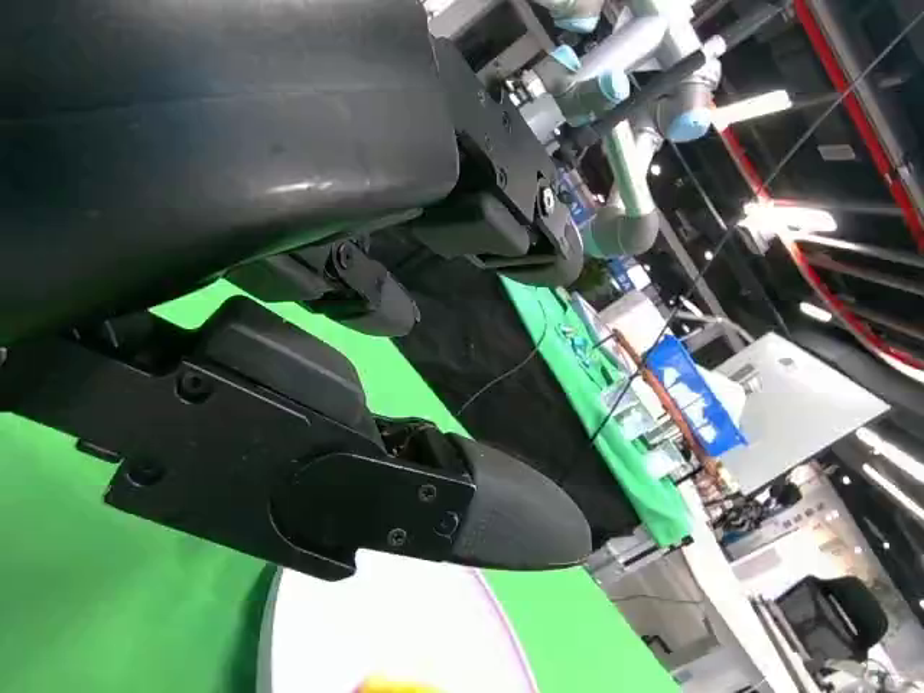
Measured along its longest side, the blue crate at pixel (672, 364) is about 22 cm.
Measured across, the blue crate at pixel (672, 364) comes to 6 cm.
The depth at the blue crate at pixel (672, 364) is 103 cm.
